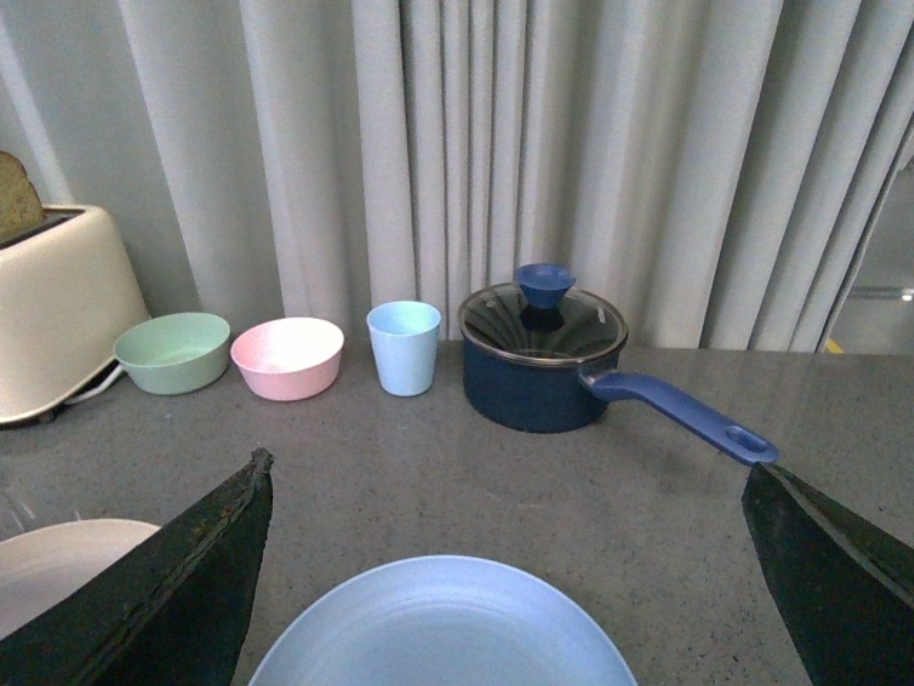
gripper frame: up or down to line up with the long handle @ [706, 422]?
Down

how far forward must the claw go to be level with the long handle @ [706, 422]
25.0cm

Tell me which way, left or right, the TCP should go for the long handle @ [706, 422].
Right

